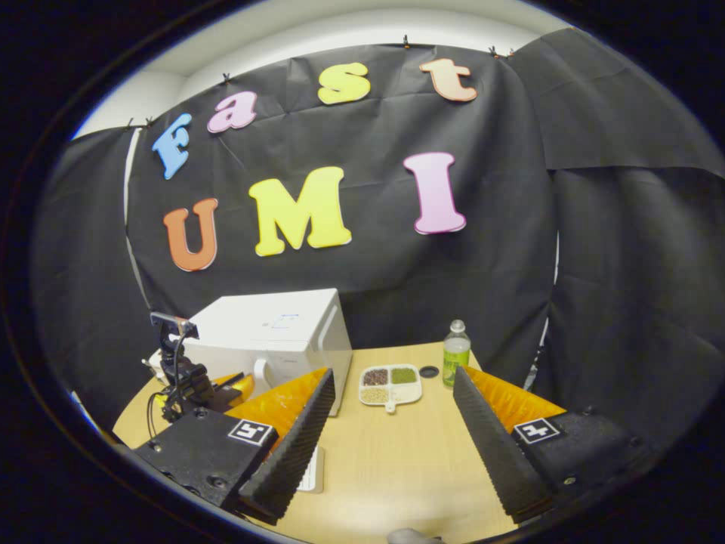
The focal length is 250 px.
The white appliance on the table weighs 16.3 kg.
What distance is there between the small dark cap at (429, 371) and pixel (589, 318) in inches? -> 24.1 in
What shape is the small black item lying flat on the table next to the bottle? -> Round and flat, like a disc
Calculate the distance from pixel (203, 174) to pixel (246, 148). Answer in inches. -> 9.1 in
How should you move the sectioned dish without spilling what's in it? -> Keep it level and move slowly
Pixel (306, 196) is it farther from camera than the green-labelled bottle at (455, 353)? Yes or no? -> yes
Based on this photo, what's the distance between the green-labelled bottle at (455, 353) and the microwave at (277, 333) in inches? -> 14.9 in
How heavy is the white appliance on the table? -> 16.3 kg
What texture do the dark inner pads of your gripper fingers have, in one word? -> Ridged
